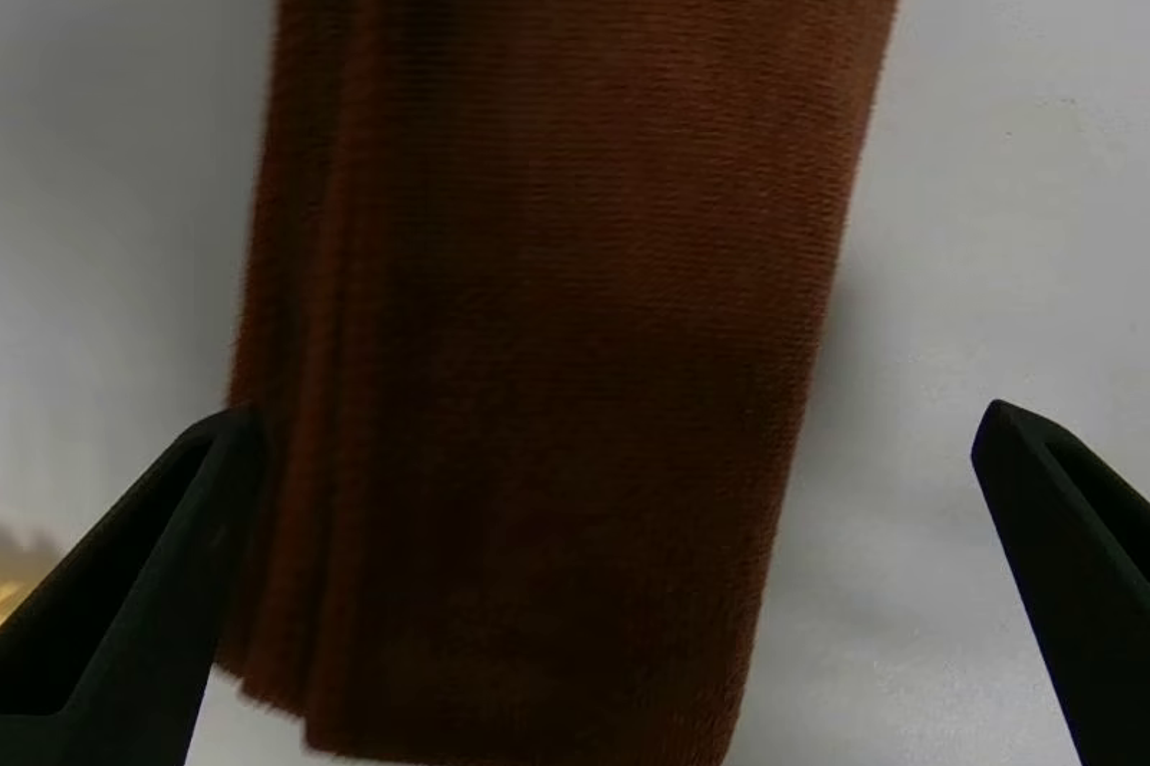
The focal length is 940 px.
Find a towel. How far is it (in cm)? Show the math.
Location: (569, 115)
Opposite edges: (243, 308), (810, 375)
Size in pixels = √((810 - 243)² + (375 - 308)²) = 571 px
Real size ≈ 10.2 cm
Depth = focal length × real size / size in pixels = 940 × 10.2 / 571 = 16.8 cm
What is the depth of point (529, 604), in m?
0.17
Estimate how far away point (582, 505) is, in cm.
16.5
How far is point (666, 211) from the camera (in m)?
0.15
